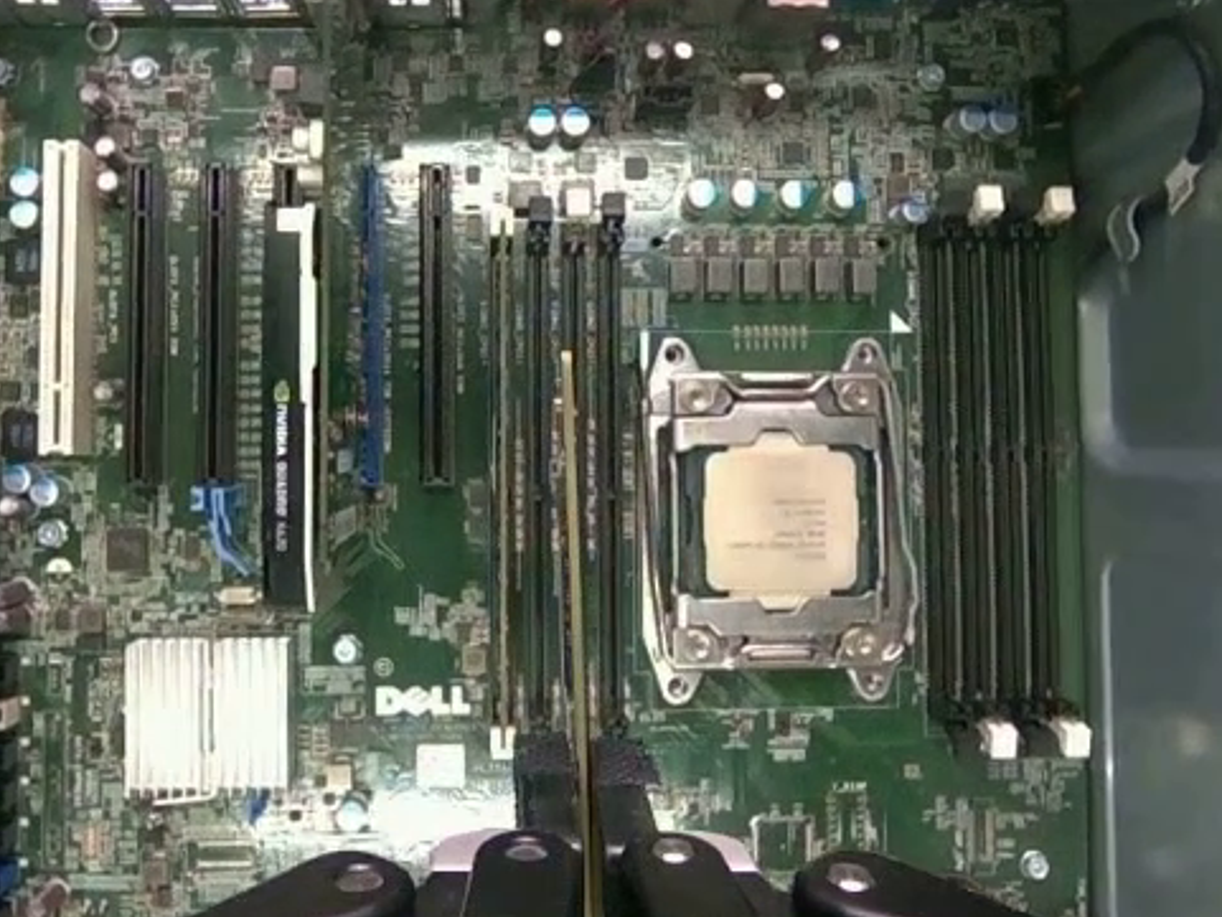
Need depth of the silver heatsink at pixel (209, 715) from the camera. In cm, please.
Close to 27.1 cm.

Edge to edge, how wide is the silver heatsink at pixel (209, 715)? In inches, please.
Somewhere near 1.7 in.

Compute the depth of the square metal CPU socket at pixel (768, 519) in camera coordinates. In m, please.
That's 0.280 m.

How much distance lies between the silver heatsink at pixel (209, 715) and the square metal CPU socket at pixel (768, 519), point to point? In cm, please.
I'd say 16.2 cm.

